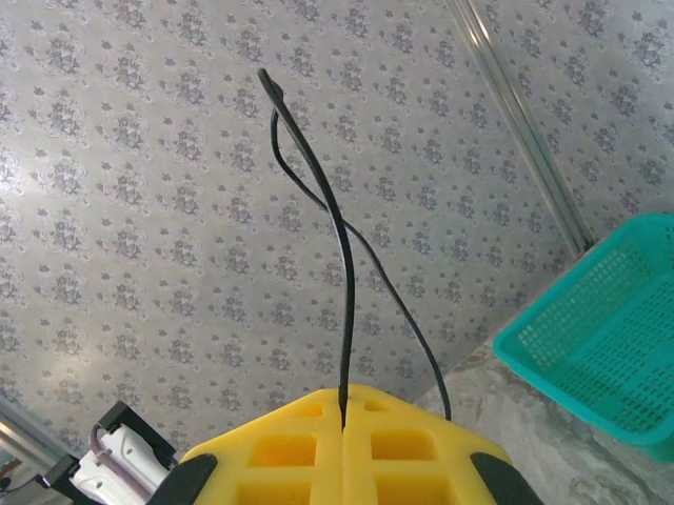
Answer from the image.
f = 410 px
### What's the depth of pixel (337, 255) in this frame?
Somewhere near 75.5 cm.

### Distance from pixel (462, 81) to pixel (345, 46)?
It's about 23.0 cm.

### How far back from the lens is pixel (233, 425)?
Around 76.2 cm.

